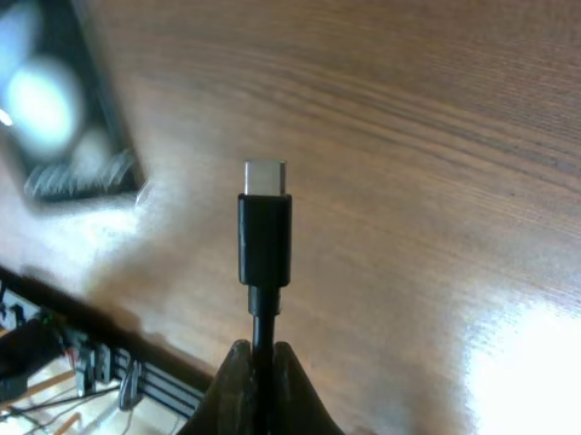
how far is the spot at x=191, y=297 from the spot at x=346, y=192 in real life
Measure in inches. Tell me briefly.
Taking depth into account, the spot at x=346, y=192 and the spot at x=191, y=297 are 8.3 in apart.

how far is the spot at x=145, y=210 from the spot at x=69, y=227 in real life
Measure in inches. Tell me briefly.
Taking depth into account, the spot at x=69, y=227 and the spot at x=145, y=210 are 5.0 in apart.

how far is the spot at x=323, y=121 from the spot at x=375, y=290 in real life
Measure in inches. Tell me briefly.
Taking depth into account, the spot at x=375, y=290 and the spot at x=323, y=121 are 5.9 in apart.

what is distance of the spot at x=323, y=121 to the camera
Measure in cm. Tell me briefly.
The camera is separated from the spot at x=323, y=121 by 31.3 cm.

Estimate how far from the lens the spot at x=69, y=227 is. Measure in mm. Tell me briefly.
From the lens, the spot at x=69, y=227 is about 459 mm away.

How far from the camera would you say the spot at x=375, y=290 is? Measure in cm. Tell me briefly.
Seen from the camera, the spot at x=375, y=290 lies at a depth of 34.4 cm.

